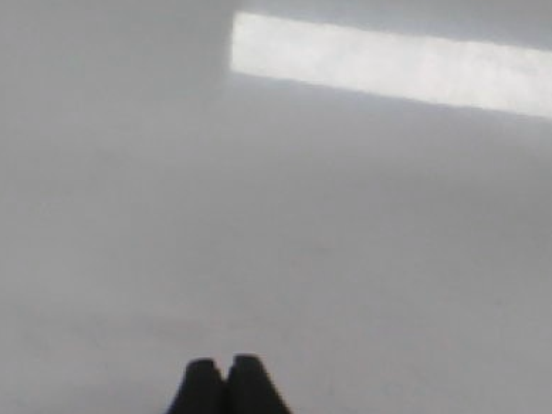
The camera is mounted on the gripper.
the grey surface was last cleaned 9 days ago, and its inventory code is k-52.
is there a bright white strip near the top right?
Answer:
yes, there is
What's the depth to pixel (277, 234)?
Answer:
18.9 centimetres
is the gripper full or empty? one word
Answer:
empty
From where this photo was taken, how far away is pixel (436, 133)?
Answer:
19.5 centimetres
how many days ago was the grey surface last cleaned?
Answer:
it was last cleaned 9 days ago.
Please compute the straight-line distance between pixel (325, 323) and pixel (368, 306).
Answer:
1.2 centimetres
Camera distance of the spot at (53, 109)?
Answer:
20.2 centimetres
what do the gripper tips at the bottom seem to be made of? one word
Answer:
rubber
